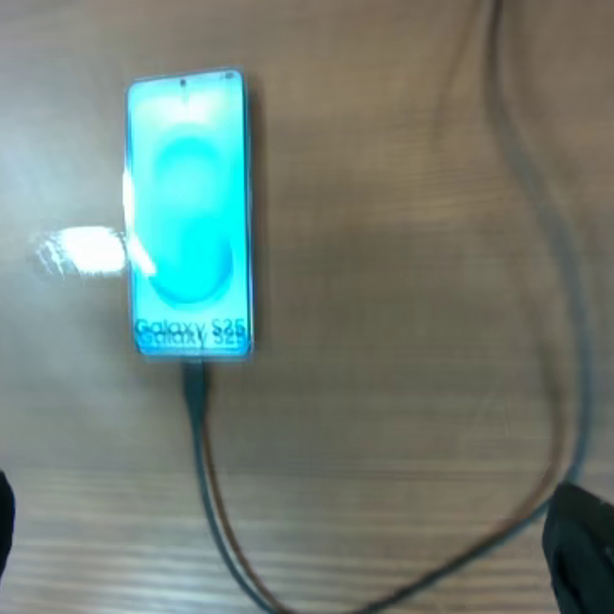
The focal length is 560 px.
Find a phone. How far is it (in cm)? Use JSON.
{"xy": [188, 147], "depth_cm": 30.6}
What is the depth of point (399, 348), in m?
0.29
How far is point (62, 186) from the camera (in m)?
0.34
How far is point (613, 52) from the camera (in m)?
0.26
